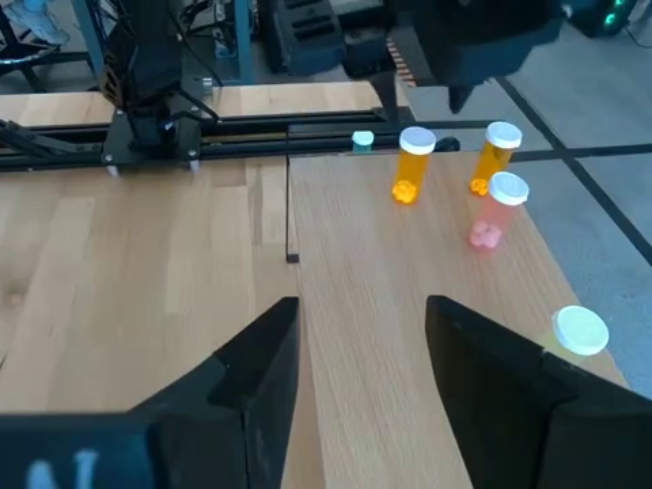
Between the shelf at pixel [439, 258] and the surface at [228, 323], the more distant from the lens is the surface at [228, 323].
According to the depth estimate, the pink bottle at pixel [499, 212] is 301 mm from the camera.
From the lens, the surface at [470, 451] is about 86 mm away.
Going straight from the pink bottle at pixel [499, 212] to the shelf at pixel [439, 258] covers 54 mm.
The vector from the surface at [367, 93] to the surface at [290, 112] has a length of 146 mm.
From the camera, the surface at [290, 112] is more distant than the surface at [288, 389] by 611 mm.
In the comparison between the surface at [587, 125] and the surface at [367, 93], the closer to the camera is the surface at [367, 93].
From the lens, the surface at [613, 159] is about 2022 mm away.
